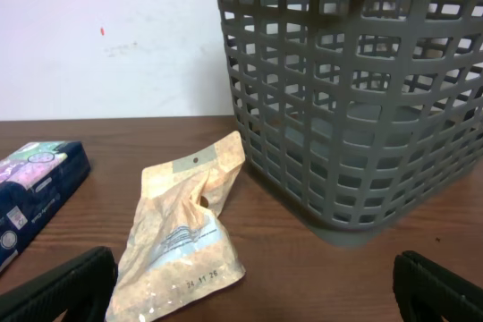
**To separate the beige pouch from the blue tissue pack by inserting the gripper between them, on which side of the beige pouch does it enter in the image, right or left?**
left

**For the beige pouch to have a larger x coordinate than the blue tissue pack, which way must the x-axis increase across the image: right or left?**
right

